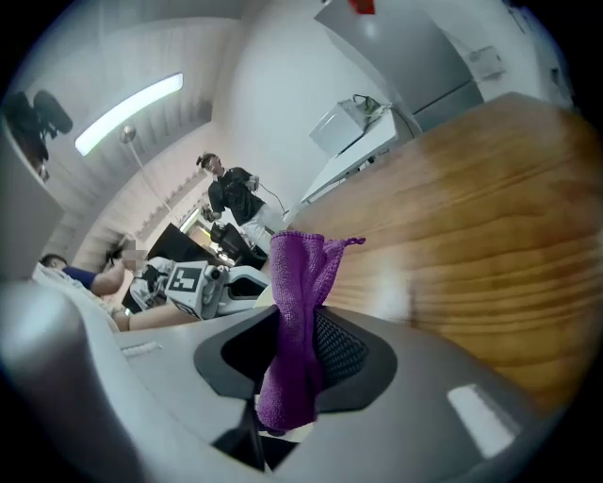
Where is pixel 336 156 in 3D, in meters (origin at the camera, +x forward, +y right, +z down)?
(0.977, 0.282, -0.639)

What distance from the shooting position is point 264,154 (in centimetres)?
221.2

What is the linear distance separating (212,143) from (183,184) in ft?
5.127

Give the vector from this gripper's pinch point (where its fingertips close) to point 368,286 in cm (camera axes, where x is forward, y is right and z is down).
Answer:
(7.5, 10.3, 1.2)

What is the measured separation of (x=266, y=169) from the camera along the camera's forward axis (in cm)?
247.4

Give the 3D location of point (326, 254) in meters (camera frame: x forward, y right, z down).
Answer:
(0.113, 0.021, 0.012)

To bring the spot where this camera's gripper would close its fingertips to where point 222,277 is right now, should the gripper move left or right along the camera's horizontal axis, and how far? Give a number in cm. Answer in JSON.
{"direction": "left", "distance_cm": 13.8}

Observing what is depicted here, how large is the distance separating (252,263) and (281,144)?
179.8cm

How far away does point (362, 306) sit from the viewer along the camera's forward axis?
169 millimetres

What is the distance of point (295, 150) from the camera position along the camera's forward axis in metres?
1.913

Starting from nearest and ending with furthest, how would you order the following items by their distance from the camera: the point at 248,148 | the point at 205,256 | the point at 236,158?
1. the point at 205,256
2. the point at 248,148
3. the point at 236,158

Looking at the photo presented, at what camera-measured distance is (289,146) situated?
1.903 metres

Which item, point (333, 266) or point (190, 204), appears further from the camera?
point (190, 204)

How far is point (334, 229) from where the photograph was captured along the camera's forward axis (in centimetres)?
36.8

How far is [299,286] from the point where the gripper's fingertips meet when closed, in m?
0.020

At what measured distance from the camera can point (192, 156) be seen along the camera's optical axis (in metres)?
2.648

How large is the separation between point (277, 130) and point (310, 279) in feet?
7.675

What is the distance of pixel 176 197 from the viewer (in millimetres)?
3170

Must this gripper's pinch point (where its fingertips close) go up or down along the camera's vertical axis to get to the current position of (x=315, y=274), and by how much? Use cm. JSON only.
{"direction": "up", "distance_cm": 2.6}

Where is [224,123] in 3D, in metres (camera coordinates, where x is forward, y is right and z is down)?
(1.985, -1.379, -2.136)

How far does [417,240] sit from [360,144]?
0.744 m

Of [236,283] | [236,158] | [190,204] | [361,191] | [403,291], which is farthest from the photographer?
[190,204]

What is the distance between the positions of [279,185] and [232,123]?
1.446 m

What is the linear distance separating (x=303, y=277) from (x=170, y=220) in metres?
4.959

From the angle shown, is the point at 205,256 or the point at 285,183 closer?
the point at 205,256

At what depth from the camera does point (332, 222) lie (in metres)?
0.406
